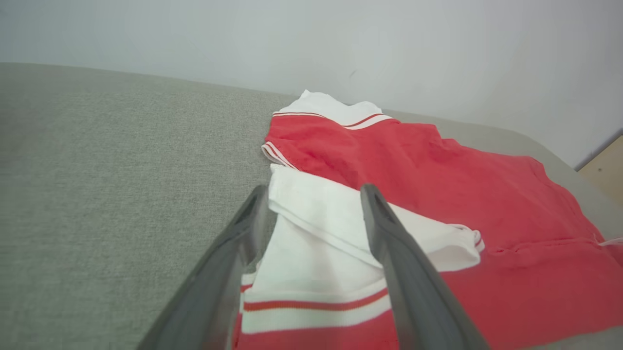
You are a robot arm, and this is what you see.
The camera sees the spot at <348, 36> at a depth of 46 cm.
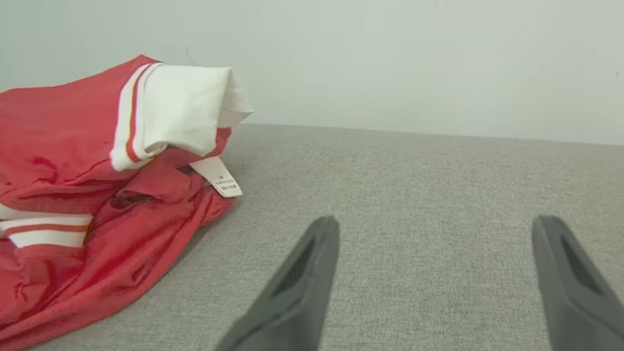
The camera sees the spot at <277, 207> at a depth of 36 cm.
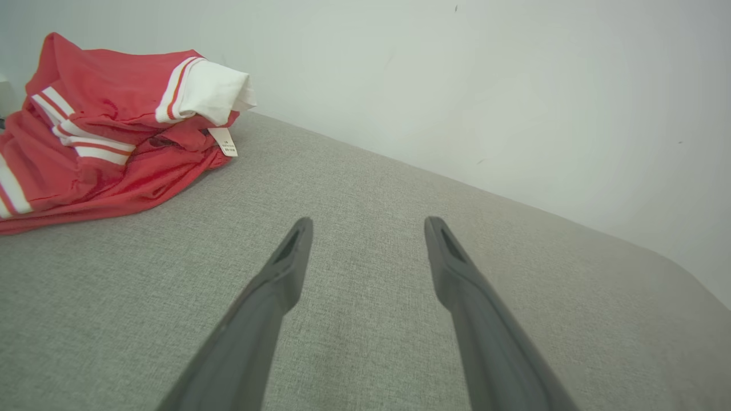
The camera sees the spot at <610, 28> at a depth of 48 cm.
